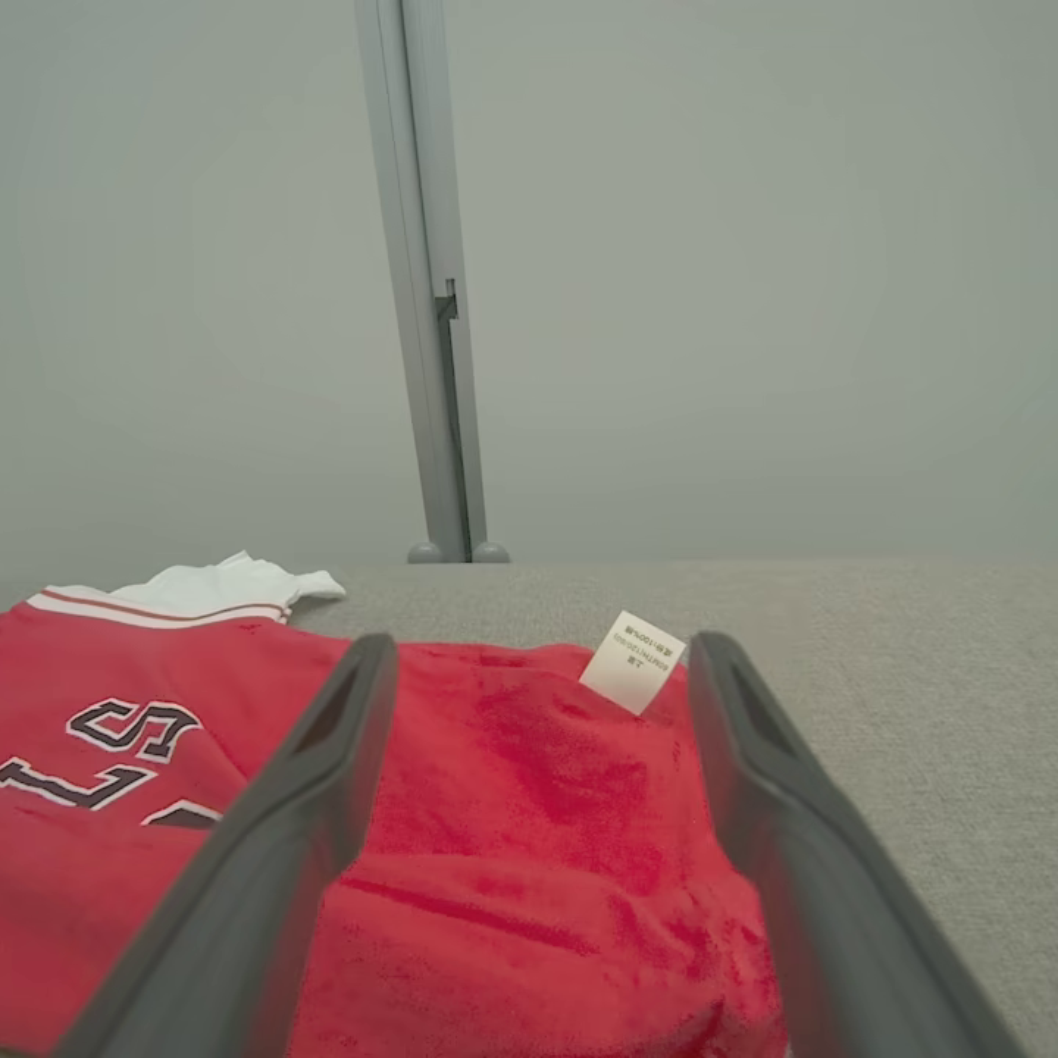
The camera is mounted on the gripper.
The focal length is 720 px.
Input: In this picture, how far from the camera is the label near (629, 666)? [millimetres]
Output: About 247mm.
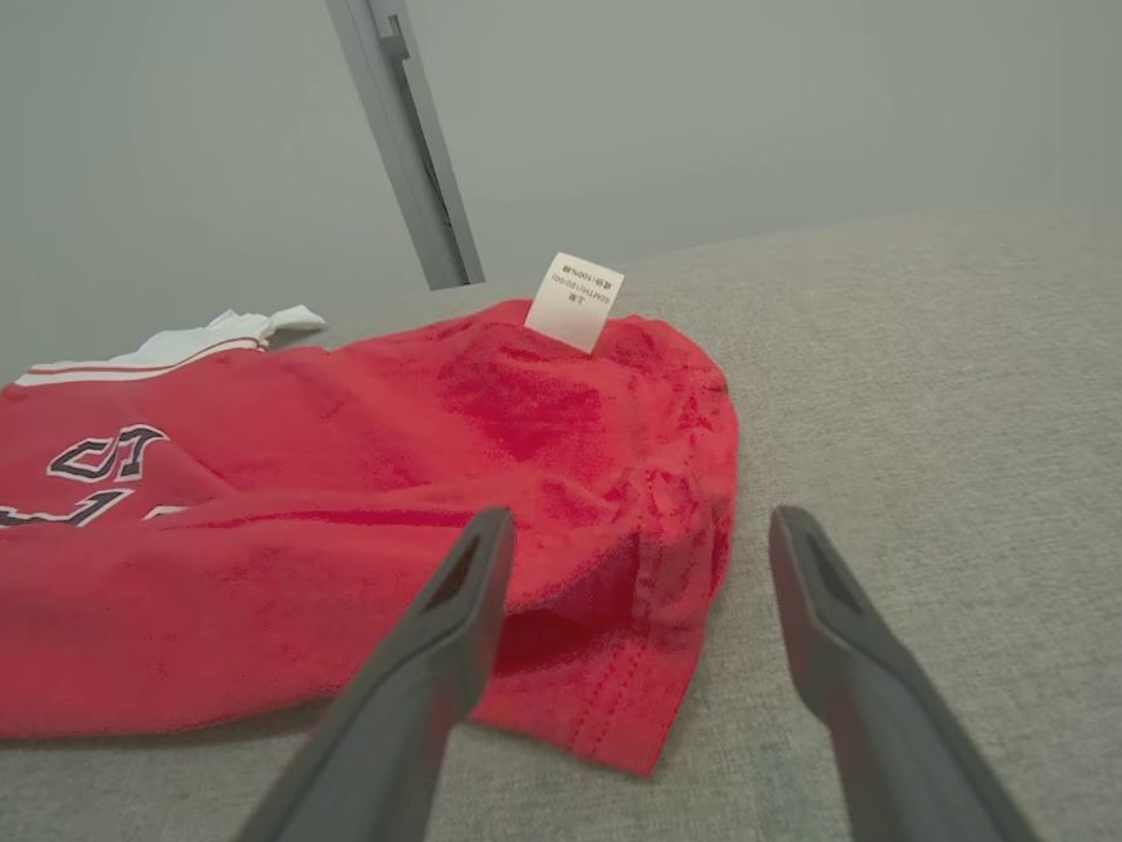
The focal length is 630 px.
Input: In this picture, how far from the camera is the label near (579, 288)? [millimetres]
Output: About 218mm.
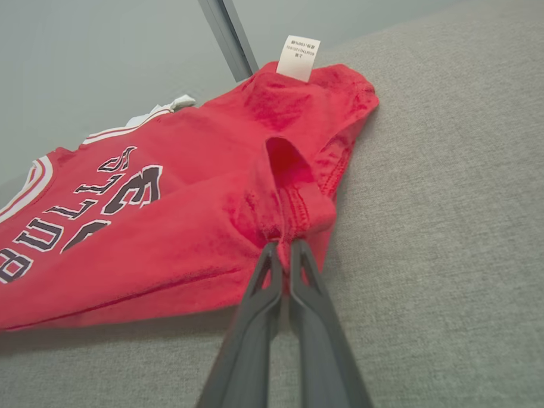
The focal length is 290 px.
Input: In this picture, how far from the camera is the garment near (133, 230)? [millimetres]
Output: About 144mm.
